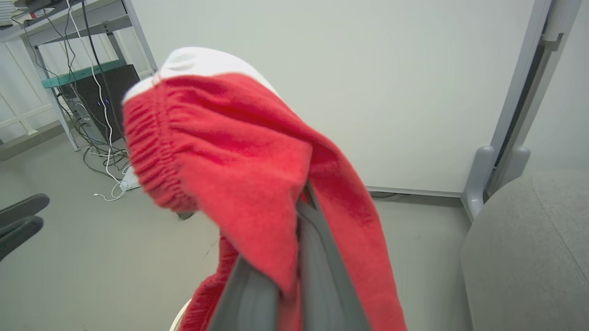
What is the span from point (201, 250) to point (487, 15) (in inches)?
36.87

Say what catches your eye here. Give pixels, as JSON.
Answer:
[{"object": "shorts", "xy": [239, 151]}]

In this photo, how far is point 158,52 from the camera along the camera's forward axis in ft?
2.239

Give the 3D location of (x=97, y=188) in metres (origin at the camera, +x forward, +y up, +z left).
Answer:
(1.131, -0.124, 1.011)

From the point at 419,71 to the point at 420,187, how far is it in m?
0.351

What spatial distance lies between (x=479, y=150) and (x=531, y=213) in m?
0.336

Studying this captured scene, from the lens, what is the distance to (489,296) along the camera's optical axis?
321 millimetres

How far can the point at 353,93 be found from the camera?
0.584 metres

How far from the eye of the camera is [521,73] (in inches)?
17.84

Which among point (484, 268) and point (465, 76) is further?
point (465, 76)

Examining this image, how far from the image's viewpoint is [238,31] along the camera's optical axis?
57.9cm

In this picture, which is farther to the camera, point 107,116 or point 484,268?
point 107,116

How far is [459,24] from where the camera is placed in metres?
0.442

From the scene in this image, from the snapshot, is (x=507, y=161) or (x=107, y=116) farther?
(x=107, y=116)

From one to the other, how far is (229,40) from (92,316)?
0.847 meters

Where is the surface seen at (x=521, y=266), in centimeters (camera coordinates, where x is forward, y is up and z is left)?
(26.8, -13.0, -29.1)

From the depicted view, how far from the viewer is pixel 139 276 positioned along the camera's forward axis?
26.35 inches

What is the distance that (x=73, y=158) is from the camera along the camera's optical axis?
1.503 meters
